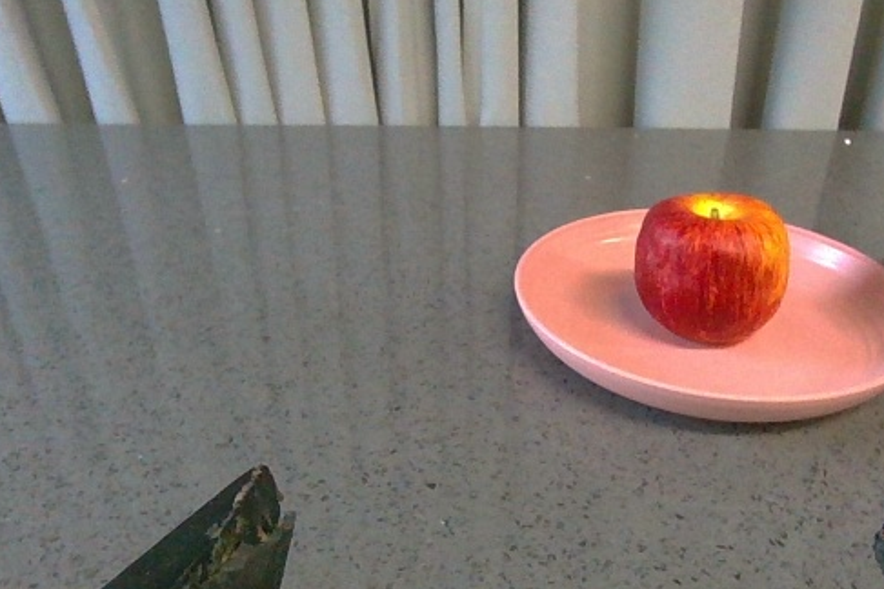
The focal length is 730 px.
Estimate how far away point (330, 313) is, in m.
0.387
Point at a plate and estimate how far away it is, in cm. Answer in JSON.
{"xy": [850, 329], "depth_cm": 36.0}
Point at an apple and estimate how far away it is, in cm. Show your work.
Location: (712, 257)
Edges: (635, 269), (788, 269)
Span in the image = 788 − 635 = 153 px
True span ≈ 6.7 cm
Depth = focal length × true span ÷ span in the image = 730 × 6.7 ÷ 153 = 32.0 cm
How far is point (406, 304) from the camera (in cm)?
39.5
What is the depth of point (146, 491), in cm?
26.7
